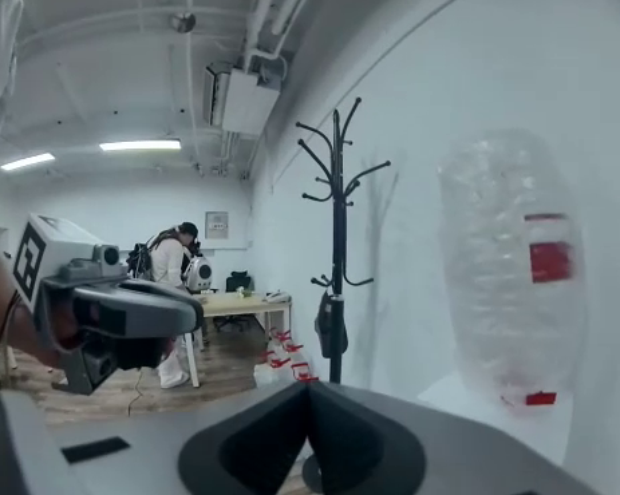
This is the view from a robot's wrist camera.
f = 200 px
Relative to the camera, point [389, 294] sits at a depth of eighty-three centimetres.
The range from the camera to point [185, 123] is two hundred sixty-eight centimetres.
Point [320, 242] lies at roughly one hundred forty-six centimetres from the camera.
